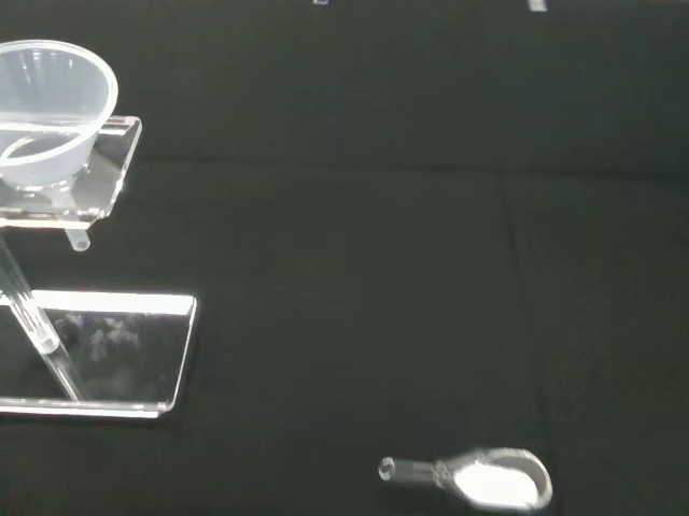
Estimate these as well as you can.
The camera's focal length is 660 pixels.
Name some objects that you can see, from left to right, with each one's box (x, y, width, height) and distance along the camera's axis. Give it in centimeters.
1. clear acrylic stand: [0, 117, 196, 301], 48.3 cm
2. clear plastic funnel: [0, 40, 117, 147], 34.3 cm
3. clear plastic scoop: [379, 448, 173, 64], 42.4 cm

